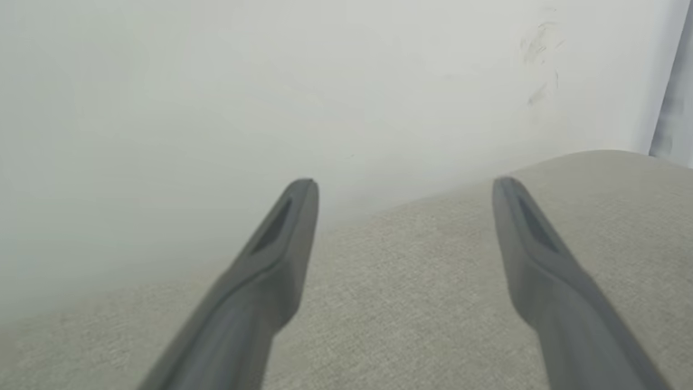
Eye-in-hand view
What distance is there between point [411, 128] and point [358, 236]? (in centimetres)
29.0cm
Give the depth of point [0, 134] relative to the camera. (in centimetres)
39.8cm
Determine whether point [411, 128] or point [412, 300] is closer to the camera.
point [412, 300]
